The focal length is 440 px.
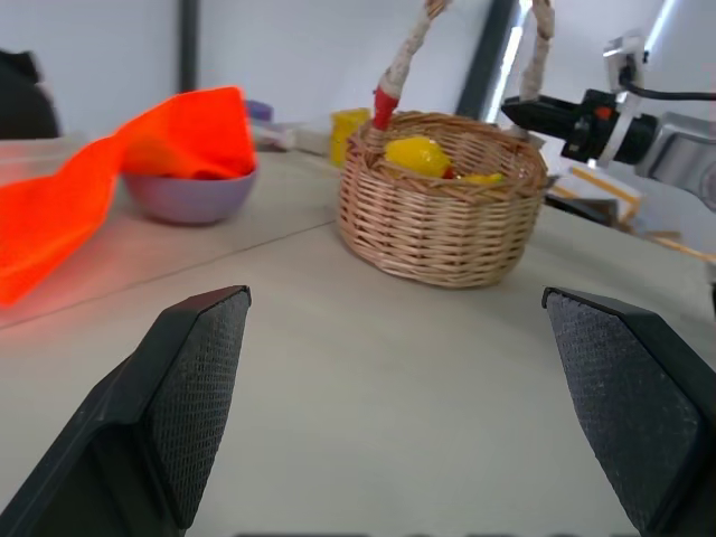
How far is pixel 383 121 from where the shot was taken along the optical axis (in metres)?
0.413

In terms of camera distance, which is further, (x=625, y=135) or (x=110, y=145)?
(x=625, y=135)

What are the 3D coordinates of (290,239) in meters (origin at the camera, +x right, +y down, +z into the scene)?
(-0.065, -0.029, 0.421)

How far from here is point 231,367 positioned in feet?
0.296

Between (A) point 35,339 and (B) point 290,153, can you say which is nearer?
(A) point 35,339

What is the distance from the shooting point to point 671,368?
2.53 inches

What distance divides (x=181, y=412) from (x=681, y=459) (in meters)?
0.072

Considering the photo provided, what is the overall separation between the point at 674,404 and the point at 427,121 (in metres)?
0.461

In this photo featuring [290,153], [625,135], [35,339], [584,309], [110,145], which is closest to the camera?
[584,309]

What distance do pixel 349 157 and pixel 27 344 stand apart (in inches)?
10.71

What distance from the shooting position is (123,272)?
321 mm

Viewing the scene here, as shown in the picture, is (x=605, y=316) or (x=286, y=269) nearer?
(x=605, y=316)

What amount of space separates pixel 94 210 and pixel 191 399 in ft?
0.852

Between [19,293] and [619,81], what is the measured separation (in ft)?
1.613

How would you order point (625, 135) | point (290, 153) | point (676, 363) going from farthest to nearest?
1. point (290, 153)
2. point (625, 135)
3. point (676, 363)

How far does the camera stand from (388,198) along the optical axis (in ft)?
1.192

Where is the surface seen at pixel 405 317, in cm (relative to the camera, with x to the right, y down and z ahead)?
(3.6, 3.6, 33.8)

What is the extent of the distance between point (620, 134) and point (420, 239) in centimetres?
21.4

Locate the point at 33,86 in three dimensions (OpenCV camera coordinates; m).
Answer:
(-0.274, -0.154, 0.366)

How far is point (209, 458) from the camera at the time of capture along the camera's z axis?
78mm

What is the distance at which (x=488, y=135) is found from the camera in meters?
0.458

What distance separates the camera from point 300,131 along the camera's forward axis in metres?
0.713

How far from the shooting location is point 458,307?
1.204 feet
